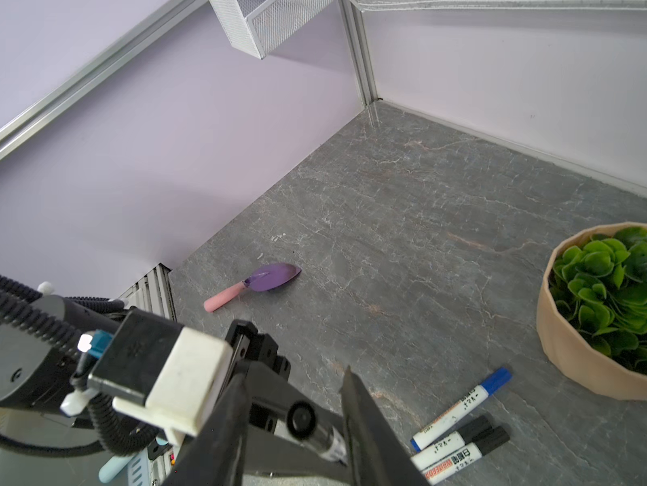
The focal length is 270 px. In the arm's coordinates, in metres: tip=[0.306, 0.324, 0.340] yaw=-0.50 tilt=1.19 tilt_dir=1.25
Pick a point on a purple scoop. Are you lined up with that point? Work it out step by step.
Purple scoop: pixel (271, 278)
Spot straight below the gripper: (403, 447)
Error right in the image ≈ -0.178 m
Error up in the image ≈ 0.251 m
Image right, in the arm's axes = (cos(yaw), sin(yaw)) = (cos(-0.50), sin(-0.50)) = (0.878, -0.479)
Image up, in the arm's axes = (-sin(yaw), cos(yaw)) = (0.479, 0.878)
Move = error right × image right + error up × image up = -0.178 × (0.878, -0.479) + 0.251 × (0.479, 0.878) = (-0.036, 0.306) m
New position = tip + move = (0.306, 0.324) + (-0.036, 0.306) = (0.270, 0.630) m
Length of the move = √((-0.036)² + 0.306²) = 0.308 m
Lined up (within 0.02 m)? 0.308 ≥ 0.02, so no
